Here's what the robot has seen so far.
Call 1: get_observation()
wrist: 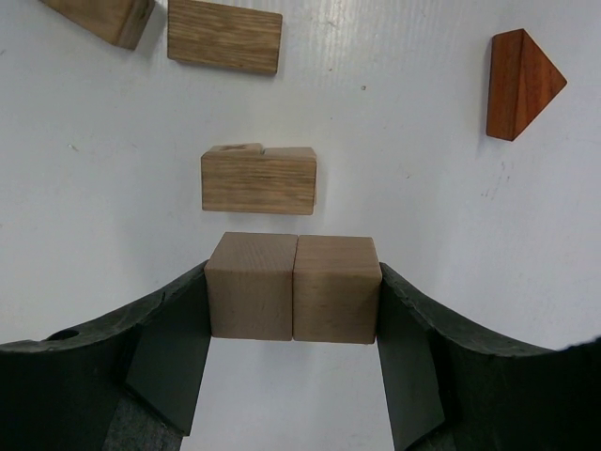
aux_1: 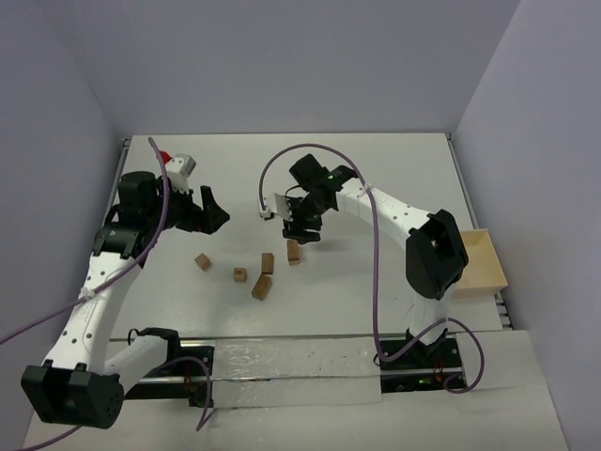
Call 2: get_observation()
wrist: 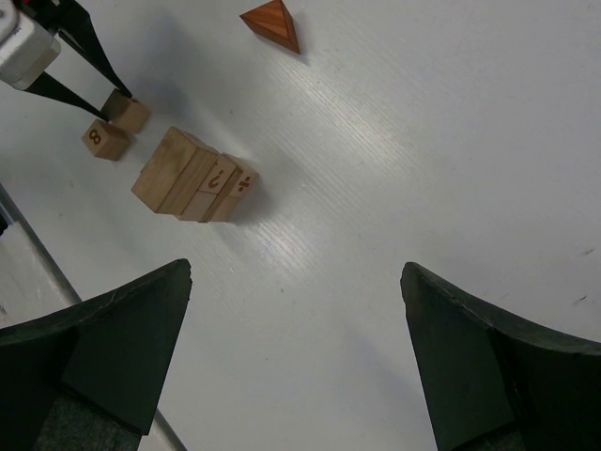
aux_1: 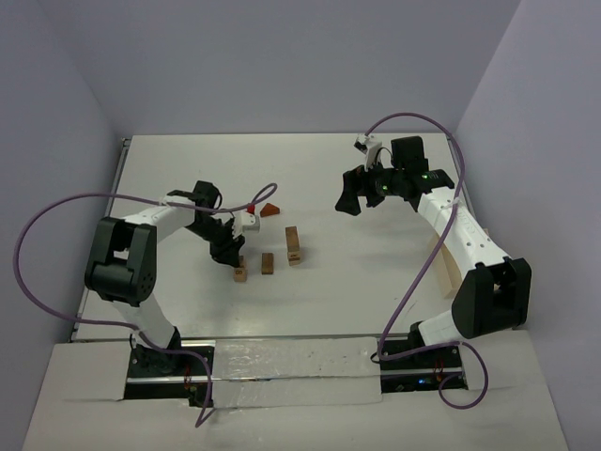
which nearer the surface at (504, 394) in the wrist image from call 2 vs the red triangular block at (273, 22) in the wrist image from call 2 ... the surface at (504, 394) in the wrist image from call 2
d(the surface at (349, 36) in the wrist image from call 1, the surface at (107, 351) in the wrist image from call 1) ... 8.1 inches
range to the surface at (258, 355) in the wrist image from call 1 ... 11.2 inches
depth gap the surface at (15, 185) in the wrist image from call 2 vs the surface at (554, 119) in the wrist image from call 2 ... 7.1 inches
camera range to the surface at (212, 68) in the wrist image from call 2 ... 15.0 inches
